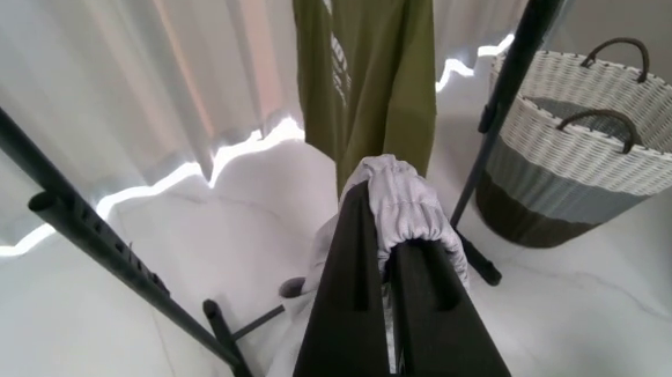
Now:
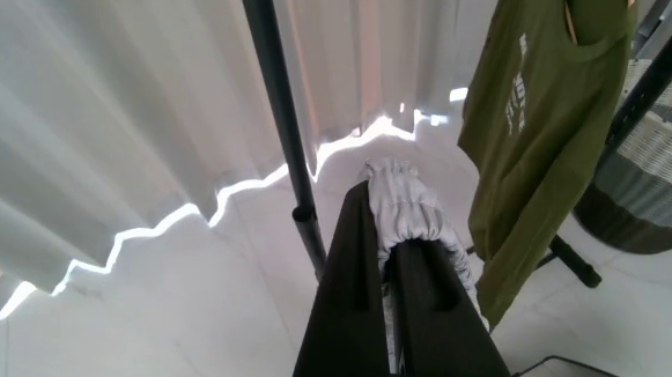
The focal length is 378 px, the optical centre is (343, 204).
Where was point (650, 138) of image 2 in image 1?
[529, 126]
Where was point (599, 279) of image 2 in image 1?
[499, 275]
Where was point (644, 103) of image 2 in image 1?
[511, 86]
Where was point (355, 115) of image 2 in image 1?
[253, 116]
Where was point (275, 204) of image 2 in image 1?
[167, 214]
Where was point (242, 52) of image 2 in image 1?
[99, 40]
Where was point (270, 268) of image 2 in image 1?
hidden
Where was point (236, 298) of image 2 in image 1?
[109, 322]
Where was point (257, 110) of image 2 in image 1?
[132, 108]
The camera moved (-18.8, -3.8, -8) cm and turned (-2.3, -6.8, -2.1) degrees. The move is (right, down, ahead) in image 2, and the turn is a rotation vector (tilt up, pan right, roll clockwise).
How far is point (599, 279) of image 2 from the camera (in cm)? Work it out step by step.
Match in image 1: (499, 275)
Lens distortion: small
Without the rotation = (499, 275) rotated by (2.3, 6.8, 2.1) degrees = (550, 270)
Parallax in x = 550 - 599 = -49 px
Pixels from centre = 550 - 343 = 207 px
Depth = (focal length × move right - pixels from centre × move ahead) / parallax = (378 × (-18.8) - 207 × (-8)) / (-49) = (-7106.4 - (-1656)) / (-49) = -5450.4 / (-49) = 111.2 cm
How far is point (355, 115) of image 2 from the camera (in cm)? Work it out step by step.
Match in image 1: (253, 116)
Lens distortion: small
Without the rotation = (253, 116) rotated by (2.3, 6.8, 2.1) degrees = (302, 99)
Parallax in x = 302 - 355 = -53 px
Pixels from centre = 302 - 343 = -41 px
Depth = (focal length × move right - pixels from centre × move ahead) / parallax = (378 × (-18.8) - (-41) × (-8)) / (-53) = (-7106.4 - 328) / (-53) = -7434.4 / (-53) = 140.3 cm
